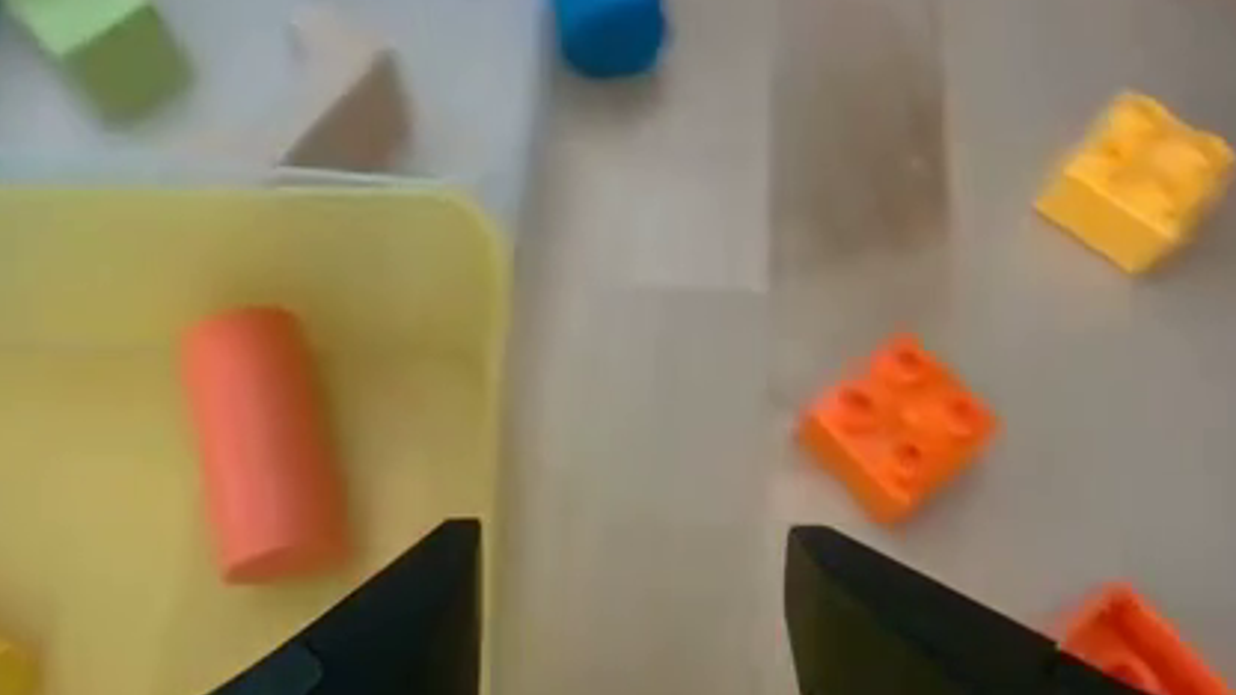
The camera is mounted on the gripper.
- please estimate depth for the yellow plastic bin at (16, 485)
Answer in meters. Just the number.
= 0.245
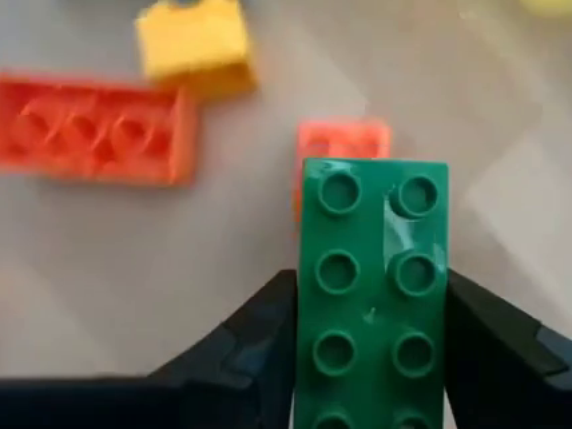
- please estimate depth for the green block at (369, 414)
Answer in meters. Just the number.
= 0.087
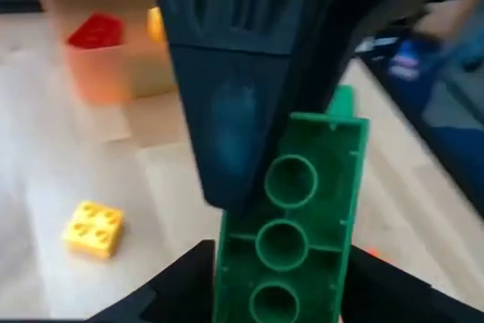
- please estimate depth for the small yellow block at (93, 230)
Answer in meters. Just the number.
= 0.256
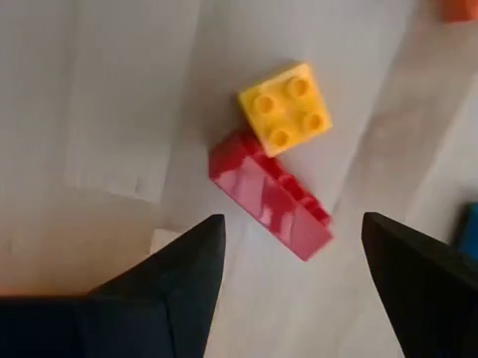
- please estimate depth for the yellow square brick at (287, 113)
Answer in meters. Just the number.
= 0.140
